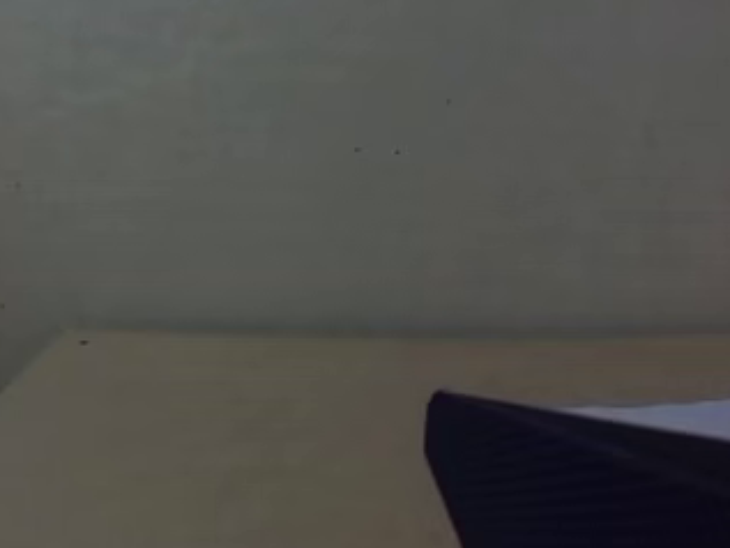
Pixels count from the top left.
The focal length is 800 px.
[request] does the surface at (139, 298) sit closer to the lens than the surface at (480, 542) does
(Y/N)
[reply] N
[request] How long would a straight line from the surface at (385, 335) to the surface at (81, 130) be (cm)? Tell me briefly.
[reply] Best guess: 27.2cm.
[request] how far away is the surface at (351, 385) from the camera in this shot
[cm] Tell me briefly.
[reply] Looks like 46.5cm.
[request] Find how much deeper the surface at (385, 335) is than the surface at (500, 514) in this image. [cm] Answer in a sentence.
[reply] My estimate is 50.4cm.
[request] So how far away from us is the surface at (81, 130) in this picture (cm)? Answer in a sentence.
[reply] It's roughly 55.0cm from the lens.
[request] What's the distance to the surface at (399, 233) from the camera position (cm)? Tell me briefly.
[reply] About 57.9cm from the camera.
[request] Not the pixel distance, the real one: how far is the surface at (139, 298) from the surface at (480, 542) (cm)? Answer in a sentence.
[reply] It's about 52.8cm.
